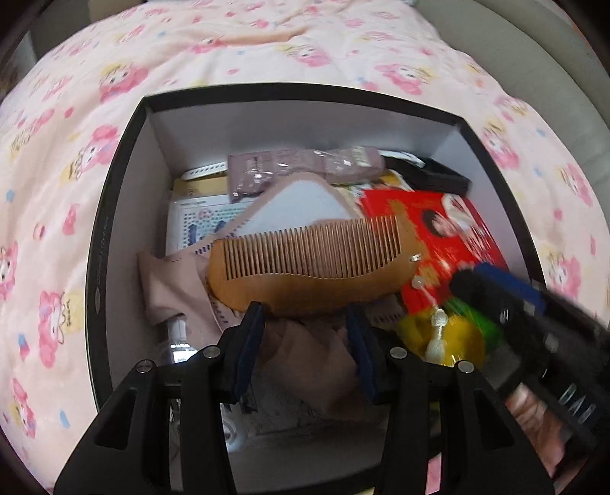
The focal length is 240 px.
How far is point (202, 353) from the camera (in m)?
0.07
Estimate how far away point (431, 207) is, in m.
0.17
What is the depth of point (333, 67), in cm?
27.1
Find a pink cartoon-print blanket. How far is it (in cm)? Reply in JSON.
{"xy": [410, 64], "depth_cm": 26.5}
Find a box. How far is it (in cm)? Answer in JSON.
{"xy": [178, 131], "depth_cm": 14.7}
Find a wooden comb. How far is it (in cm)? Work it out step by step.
Position in the image: (320, 269)
Opposite edges: (307, 227), (320, 313)
Span in the image = √((320 - 307)² + (313 - 227)²) = 87 px
Real span ≈ 4.7 cm
Depth = focal length · real span / span in the image = 240 · 4.7 / 87 = 13.0 cm
